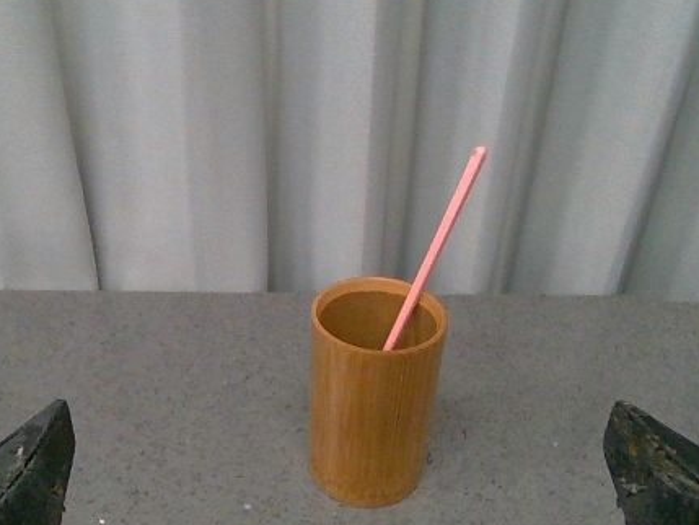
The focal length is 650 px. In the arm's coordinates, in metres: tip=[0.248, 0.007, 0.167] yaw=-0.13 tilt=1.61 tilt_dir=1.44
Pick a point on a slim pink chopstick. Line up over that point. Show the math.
Slim pink chopstick: at (435, 248)
Spot straight below the gripper: below the image
Offset right in the image ≈ 0.089 m
Offset up in the image ≈ 0.290 m
Image right, in the arm's axes = (cos(yaw), sin(yaw)) = (cos(-0.13), sin(-0.13)) = (0.992, -0.130)
Image up, in the arm's axes = (-sin(yaw), cos(yaw)) = (0.130, 0.992)
Move = offset right × image right + offset up × image up = 0.089 × (0.992, -0.130) + 0.290 × (0.130, 0.992) = (0.126, 0.276) m
Target = tip + move = (0.248, 0.007) + (0.126, 0.276) = (0.374, 0.283) m
Length of the move = √(0.126² + 0.276²) = 0.303 m
Lined up before the move (within 0.02 m)? 0.303 ≥ 0.02, so no
